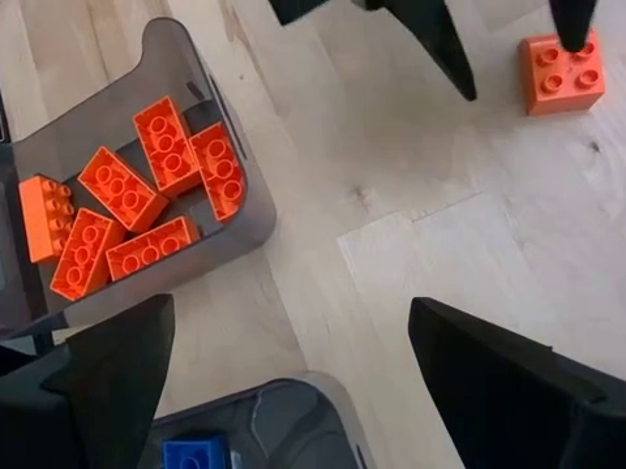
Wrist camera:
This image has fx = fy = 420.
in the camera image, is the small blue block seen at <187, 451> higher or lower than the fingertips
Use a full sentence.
The small blue block seen at <187, 451> is lower in the camera image.

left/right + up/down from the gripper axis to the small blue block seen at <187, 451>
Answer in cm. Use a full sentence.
To line the gripper up with the small blue block seen at <187, 451> in its own frame, it should move 5.3cm left and 15.4cm down.

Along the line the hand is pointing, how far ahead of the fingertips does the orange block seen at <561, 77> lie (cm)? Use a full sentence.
The axial distance from the jaws to the orange block seen at <561, 77> is 14.6cm.

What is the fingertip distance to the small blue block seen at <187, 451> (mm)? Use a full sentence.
The gap from the gripper tips to the small blue block seen at <187, 451> is around 190mm.

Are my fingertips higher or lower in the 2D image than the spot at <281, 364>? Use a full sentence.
In the 2D image, the fingertips appear higher than the spot at <281, 364>.

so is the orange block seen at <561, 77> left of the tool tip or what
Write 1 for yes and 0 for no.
0

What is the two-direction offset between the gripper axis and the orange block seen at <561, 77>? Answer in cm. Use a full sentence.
To line the gripper up with the orange block seen at <561, 77> in its own frame, it should move 15.2cm right and 5.8cm up.

